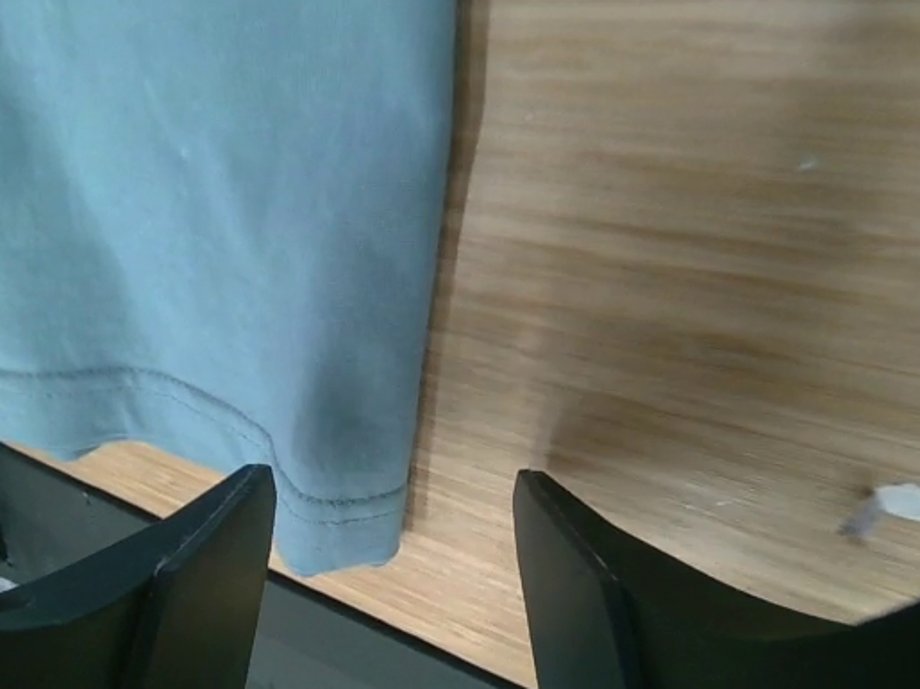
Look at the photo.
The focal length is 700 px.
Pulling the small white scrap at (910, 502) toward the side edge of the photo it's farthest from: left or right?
Left.
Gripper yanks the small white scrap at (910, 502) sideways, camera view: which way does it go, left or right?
Left.
